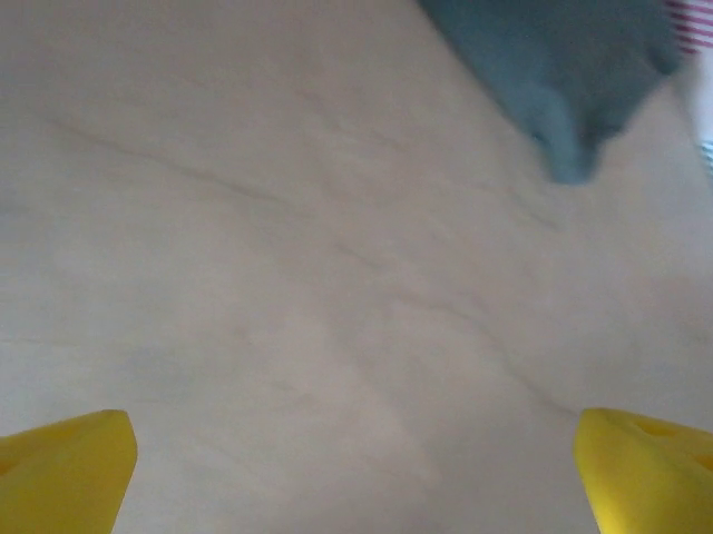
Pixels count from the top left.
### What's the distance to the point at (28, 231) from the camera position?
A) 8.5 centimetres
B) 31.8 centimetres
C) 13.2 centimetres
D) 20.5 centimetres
D

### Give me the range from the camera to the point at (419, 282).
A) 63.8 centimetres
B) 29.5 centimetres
B

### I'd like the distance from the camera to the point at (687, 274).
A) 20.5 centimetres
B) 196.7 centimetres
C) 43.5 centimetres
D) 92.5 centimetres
C

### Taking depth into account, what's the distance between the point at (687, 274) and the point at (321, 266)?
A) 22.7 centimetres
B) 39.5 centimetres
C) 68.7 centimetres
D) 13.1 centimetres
B

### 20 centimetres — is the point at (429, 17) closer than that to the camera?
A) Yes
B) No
B

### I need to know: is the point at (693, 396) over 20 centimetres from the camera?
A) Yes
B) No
A

